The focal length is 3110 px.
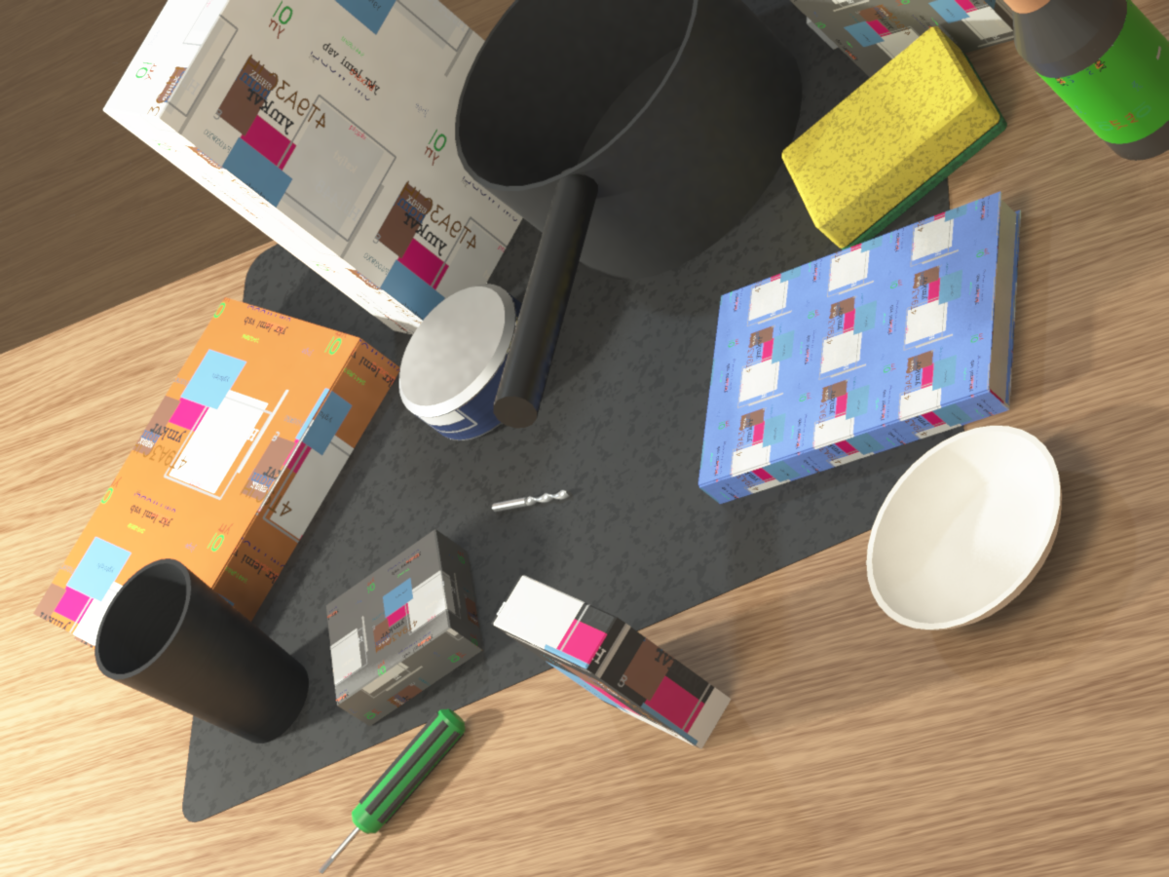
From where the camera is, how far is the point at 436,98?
1745 millimetres

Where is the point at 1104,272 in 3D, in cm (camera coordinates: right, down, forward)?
(24.5, -7.8, 146.5)

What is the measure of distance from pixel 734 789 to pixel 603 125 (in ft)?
1.579

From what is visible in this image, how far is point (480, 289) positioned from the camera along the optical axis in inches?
67.94

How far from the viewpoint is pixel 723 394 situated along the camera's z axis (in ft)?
5.155

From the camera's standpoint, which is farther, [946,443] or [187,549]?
[187,549]

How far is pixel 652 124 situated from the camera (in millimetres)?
1609

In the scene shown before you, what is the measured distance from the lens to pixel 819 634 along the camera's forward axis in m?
1.467

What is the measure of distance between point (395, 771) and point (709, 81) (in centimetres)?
39.3

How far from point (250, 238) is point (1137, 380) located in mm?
2207

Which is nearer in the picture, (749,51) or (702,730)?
(702,730)

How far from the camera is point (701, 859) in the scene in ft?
4.735

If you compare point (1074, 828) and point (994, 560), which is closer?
point (1074, 828)

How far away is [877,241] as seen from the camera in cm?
155.3

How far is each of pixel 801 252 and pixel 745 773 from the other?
30.4cm

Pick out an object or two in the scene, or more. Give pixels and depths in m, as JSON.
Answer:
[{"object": "screwdriver", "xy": [403, 777], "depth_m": 1.592}]

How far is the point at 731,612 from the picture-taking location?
1515 mm

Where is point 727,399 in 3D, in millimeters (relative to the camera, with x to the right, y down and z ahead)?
(72, -20, 1567)
